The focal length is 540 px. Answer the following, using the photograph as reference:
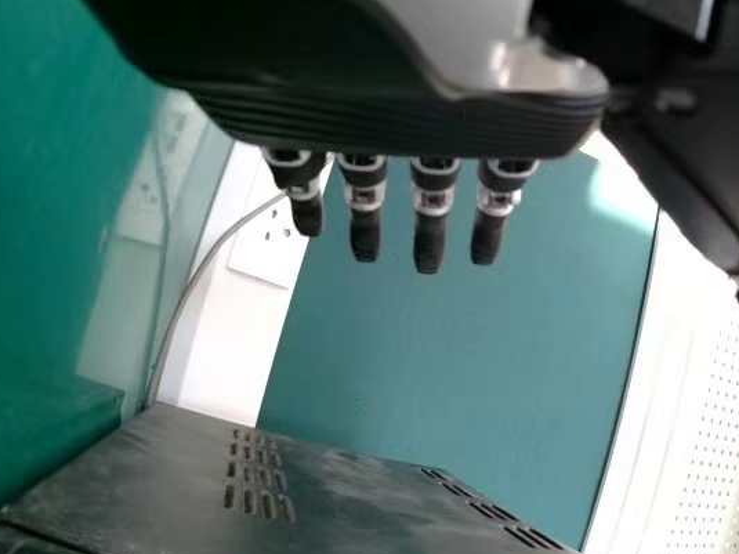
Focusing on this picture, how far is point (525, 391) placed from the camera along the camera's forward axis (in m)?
0.62

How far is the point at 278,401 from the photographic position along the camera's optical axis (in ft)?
1.77

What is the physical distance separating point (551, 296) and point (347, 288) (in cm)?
25.4

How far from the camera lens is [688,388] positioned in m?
0.68

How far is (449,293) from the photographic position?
1.983ft

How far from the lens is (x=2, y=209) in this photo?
11.6cm

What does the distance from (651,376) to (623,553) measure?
249 millimetres

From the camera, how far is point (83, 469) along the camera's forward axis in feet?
0.63

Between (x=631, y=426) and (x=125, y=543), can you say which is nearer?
(x=125, y=543)

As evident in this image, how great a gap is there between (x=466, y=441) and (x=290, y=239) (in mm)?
298

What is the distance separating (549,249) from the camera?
2.109ft

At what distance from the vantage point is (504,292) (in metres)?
0.62

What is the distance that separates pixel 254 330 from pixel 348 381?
0.373 feet

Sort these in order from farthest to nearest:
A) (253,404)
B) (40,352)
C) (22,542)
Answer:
(253,404)
(40,352)
(22,542)

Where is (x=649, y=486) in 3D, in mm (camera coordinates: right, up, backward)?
(385, -292, -654)

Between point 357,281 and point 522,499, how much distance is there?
333mm

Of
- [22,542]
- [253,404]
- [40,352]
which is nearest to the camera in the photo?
[22,542]

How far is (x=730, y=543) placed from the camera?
705 millimetres

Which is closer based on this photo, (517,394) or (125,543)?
(125,543)

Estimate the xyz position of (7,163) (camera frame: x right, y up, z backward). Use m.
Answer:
(-0.088, 0.027, -0.113)

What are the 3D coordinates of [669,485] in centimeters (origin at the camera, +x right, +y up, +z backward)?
(42.2, -29.8, -66.2)

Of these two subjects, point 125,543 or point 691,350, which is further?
point 691,350

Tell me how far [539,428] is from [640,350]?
18.4 centimetres
